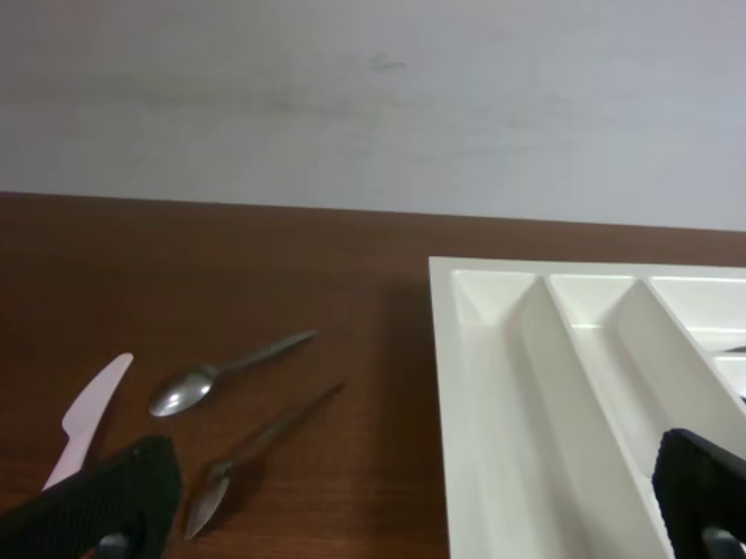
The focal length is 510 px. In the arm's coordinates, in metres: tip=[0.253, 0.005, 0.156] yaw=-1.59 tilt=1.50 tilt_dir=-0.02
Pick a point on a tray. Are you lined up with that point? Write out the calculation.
Tray: pixel (583, 362)
Where the gripper would land, going straight down: below the picture
Offset right in the picture ≈ 0.111 m
Offset up in the picture ≈ 0.187 m
Picture right, in the arm's axes = (cos(yaw), sin(yaw)) = (cos(-1.59), sin(-1.59)) = (-0.019, -1.000)
Picture up, in the arm's axes = (-sin(yaw), cos(yaw)) = (1.000, -0.019)
Move = offset right * picture right + offset up * picture up = 0.111 * (-0.019, -1.000) + 0.187 * (1.000, -0.019) = (0.185, -0.115) m
Target = tip + move = (0.253, 0.005) + (0.185, -0.115) = (0.438, -0.110) m
Length of the move = sqrt(0.185^2 + (-0.115)^2) = 0.218 m
Lined up (within 0.02 m)? 0.218 >= 0.02, so no
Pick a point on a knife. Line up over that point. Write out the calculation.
Knife: pixel (83, 416)
Where the gripper would land, going straight down: below the picture
Offset right in the picture ≈ -0.204 m
Offset up in the picture ≈ 0.164 m
Picture right, in the arm's axes = (cos(yaw), sin(yaw)) = (cos(-1.59), sin(-1.59)) = (-0.019, -1.000)
Picture up, in the arm's axes = (-sin(yaw), cos(yaw)) = (1.000, -0.019)
Move = offset right * picture right + offset up * picture up = -0.204 * (-0.019, -1.000) + 0.164 * (1.000, -0.019) = (0.168, 0.201) m
Target = tip + move = (0.253, 0.005) + (0.168, 0.201) = (0.421, 0.206) m
Length of the move = sqrt(0.168^2 + 0.201^2) = 0.262 m
Lined up to begin with (within 0.02 m)? 0.262 >= 0.02, so no
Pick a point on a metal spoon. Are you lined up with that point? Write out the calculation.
Metal spoon: pixel (187, 388)
Where the gripper would land, going straight down: below the picture
Offset right in the picture ≈ -0.142 m
Offset up in the picture ≈ 0.180 m
Picture right, in the arm's axes = (cos(yaw), sin(yaw)) = (cos(-1.59), sin(-1.59)) = (-0.019, -1.000)
Picture up, in the arm's axes = (-sin(yaw), cos(yaw)) = (1.000, -0.019)
Move = offset right * picture right + offset up * picture up = -0.142 * (-0.019, -1.000) + 0.180 * (1.000, -0.019) = (0.183, 0.139) m
Target = tip + move = (0.253, 0.005) + (0.183, 0.139) = (0.436, 0.144) m
Length of the move = sqrt(0.183^2 + 0.139^2) = 0.230 m
Lined up (within 0.02 m)? 0.230 >= 0.02, so no
